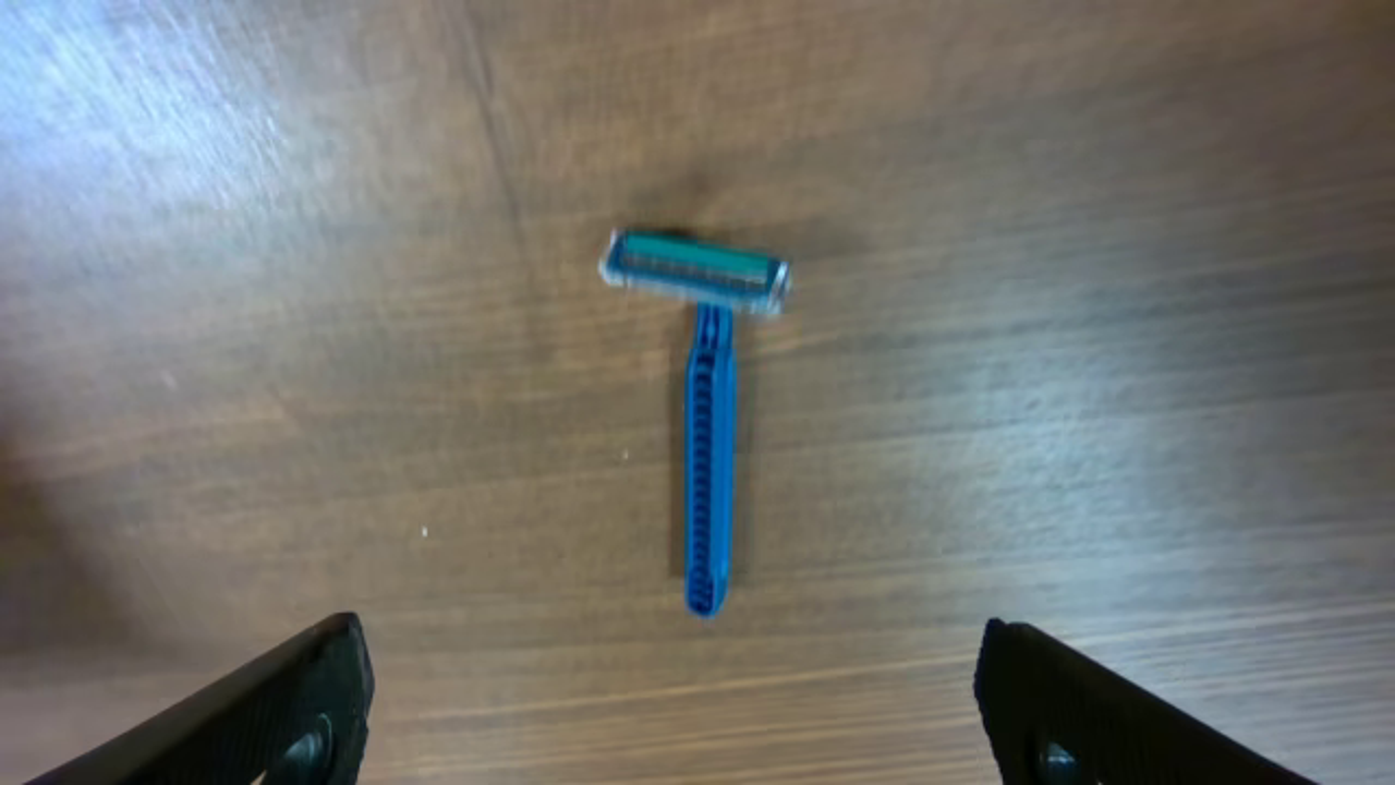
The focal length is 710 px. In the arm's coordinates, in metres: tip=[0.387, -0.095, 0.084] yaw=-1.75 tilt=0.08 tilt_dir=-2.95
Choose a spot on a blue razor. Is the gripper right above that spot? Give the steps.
Blue razor: pixel (733, 282)
Where the gripper would land: (682, 359)
Gap right in the picture ≈ 0.011 m
Gap up in the picture ≈ 0.022 m
Picture right, in the arm's axes = (cos(yaw), sin(yaw)) = (cos(-1.75), sin(-1.75)) = (-0.178, -0.984)
Picture up, in the arm's axes = (-sin(yaw), cos(yaw)) = (0.984, -0.178)
Move = gap right × picture right + gap up × picture up = 0.011 × (-0.178, -0.984) + 0.022 × (0.984, -0.178) = (0.020, -0.015) m
Target = tip + move = (0.387, -0.095) + (0.020, -0.015) = (0.407, -0.110) m
Distance to move = √(0.020² + (-0.015)²) = 0.025 m
Lined up (within 0.02 m)? 0.025 ≥ 0.02, so no
